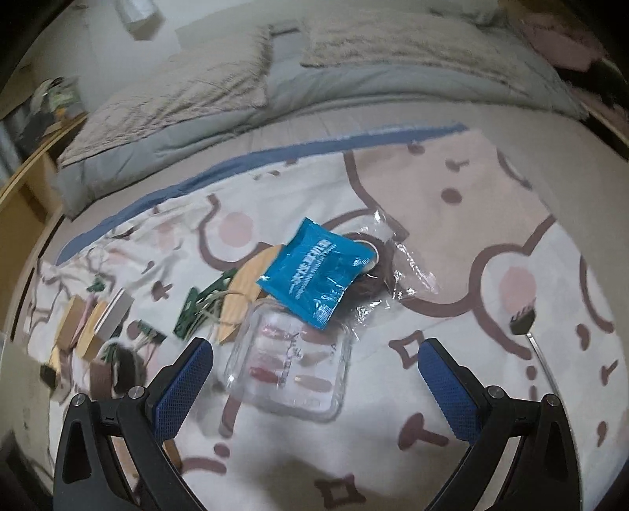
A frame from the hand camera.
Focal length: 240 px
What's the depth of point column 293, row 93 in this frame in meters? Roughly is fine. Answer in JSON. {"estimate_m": 0.44}
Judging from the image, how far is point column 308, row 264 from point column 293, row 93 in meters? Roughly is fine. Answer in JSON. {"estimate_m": 0.49}
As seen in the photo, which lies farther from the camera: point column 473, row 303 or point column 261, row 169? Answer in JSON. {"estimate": "point column 261, row 169"}
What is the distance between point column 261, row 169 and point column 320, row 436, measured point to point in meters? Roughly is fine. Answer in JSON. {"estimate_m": 0.27}
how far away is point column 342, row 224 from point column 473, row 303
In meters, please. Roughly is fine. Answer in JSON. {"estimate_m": 0.14}
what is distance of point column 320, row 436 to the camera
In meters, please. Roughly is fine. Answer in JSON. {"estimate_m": 0.13}
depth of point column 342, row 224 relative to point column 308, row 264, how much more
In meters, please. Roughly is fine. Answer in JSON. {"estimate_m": 0.06}
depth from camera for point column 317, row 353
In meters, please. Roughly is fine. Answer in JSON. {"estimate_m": 0.16}
